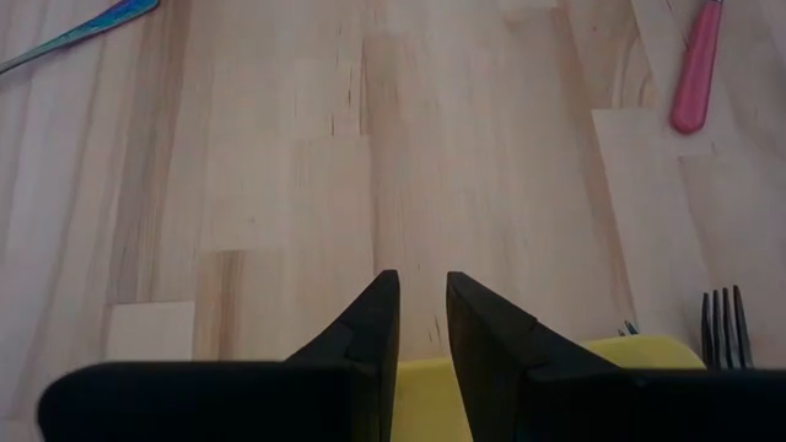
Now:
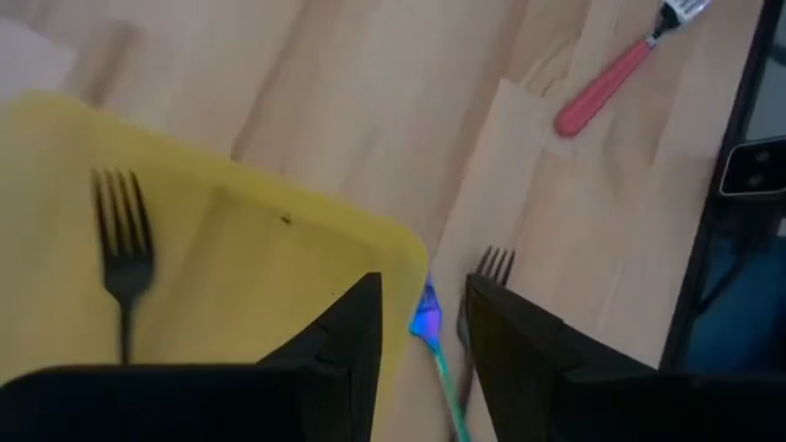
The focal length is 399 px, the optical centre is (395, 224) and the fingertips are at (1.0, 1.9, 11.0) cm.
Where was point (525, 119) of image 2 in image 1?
[640, 137]
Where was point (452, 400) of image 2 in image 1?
out of view
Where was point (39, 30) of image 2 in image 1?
[155, 298]
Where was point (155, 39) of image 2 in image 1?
[259, 252]
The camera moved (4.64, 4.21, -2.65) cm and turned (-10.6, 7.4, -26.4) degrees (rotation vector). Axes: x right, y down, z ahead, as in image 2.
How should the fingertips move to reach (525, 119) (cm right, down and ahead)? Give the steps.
In image 1: (640, 137)
Lens distortion: small
Without the rotation = (640, 137) rotated by (10.6, -7.4, 26.4) degrees = (610, 173)
Parallax in x = 610 - 525 = 85 px
Pixels from centre = 610 - 395 = 215 px
Depth = (focal length · move right - pixels from centre · move ahead) / parallax = (399 · 4.64 - 215 · (-2.65)) / 85 = (1851.36 - (-569.75)) / 85 = 2421.11 / 85 = 28.5 cm
Right of the camera = (x - centre x) · depth / focal length = (525 - 395) · 28.5 / 399 = 9.3 cm
Down from the camera = (y - centre y) · depth / focal length = (119 - 224) · 28.5 / 399 = -7.5 cm
Offset = (right, down, depth) - fingertips = (9.3, -7.5, 28.5) - (1.0, 1.9, 11.0) = (8.3, -9.4, 17.5) cm
Is that point where the fingertips would close? no
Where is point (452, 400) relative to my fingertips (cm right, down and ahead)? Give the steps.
In image 1: out of view, so can't triangulate
Depth by eye ≈ 25.9 cm
Right of the camera = (x - centre x) · depth / focal length = (452 - 395) · 25.9 / 399 = 3.7 cm
Down from the camera = (y - centre y) · depth / focal length = (400 - 224) · 25.9 / 399 = 11.4 cm
Offset = (right, down, depth) - fingertips = (3.7, 11.4, 25.9) - (1.0, 1.9, 11.0) = (2.7, 9.5, 14.9) cm
Is that point where the fingertips would close? no
